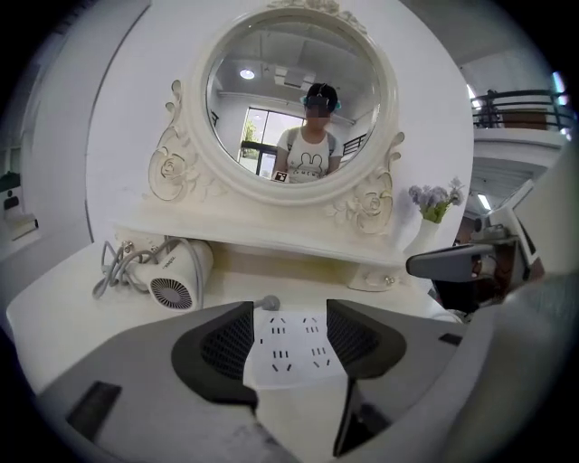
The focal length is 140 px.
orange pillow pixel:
Not found.
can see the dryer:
Yes.
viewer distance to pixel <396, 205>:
37.7 centimeters.
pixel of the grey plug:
<267, 304>
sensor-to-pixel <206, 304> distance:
17.4 centimeters.
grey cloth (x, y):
Not in this picture.
